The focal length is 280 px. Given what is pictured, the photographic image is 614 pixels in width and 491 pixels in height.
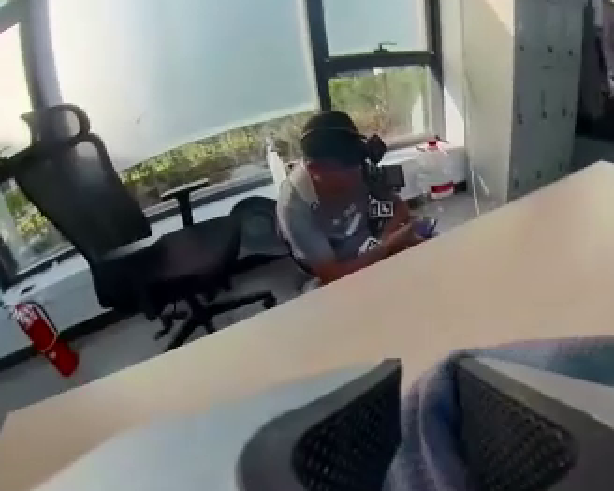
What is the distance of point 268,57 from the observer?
157.1cm

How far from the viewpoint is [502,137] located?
1320 mm

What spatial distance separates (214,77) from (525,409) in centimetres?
193.3

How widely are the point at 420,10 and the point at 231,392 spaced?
7.437ft

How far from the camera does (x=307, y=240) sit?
1.002 meters

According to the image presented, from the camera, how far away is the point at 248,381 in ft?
0.707

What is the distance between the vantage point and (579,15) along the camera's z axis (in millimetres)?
899

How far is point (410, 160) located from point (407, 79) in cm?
72.4

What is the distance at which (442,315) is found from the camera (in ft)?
0.691

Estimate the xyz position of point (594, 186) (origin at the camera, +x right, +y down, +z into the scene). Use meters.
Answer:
(0.467, -0.098, 0.300)

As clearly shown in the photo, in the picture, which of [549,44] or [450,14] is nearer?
[549,44]

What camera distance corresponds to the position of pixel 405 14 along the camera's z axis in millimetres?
1494

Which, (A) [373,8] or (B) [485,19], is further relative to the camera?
(A) [373,8]

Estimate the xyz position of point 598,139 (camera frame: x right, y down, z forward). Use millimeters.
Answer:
(2419, -940, 1456)

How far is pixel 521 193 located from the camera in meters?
1.502

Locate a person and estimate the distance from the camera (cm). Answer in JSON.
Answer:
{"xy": [337, 201], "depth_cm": 100.3}

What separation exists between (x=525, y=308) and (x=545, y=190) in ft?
0.899

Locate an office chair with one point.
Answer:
[122,220]

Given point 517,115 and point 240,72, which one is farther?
point 240,72
